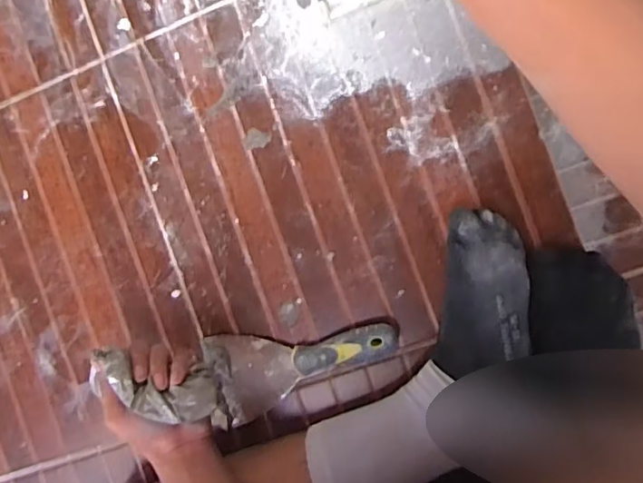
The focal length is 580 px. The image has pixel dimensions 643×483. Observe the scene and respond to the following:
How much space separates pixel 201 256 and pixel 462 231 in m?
0.275

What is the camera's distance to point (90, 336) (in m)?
0.644

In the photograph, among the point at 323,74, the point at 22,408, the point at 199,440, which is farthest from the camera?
the point at 22,408

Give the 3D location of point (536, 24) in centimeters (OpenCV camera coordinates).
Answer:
(6.8, -6.8, 18.1)

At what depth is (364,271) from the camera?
592mm

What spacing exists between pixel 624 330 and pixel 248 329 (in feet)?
1.193

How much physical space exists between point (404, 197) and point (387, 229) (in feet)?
0.119

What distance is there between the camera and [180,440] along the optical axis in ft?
1.713

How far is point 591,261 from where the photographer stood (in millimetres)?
539

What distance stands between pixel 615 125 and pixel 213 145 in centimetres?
46.1

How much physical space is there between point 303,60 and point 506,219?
10.26 inches

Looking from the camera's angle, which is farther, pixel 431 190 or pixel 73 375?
pixel 73 375

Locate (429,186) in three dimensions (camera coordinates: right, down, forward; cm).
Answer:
(10.8, -5.5, 57.7)

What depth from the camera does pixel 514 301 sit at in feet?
1.742

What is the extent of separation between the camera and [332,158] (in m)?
0.592

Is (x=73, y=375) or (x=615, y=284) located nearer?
(x=615, y=284)

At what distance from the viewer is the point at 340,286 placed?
0.595m

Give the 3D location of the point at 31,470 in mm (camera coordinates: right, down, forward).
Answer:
(-336, 265, 669)

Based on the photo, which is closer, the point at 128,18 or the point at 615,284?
the point at 615,284

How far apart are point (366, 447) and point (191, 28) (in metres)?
0.461

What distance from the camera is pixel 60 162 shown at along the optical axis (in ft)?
2.111

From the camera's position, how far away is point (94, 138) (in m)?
0.636

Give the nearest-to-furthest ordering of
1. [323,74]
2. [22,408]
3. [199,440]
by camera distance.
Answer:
[199,440] → [323,74] → [22,408]
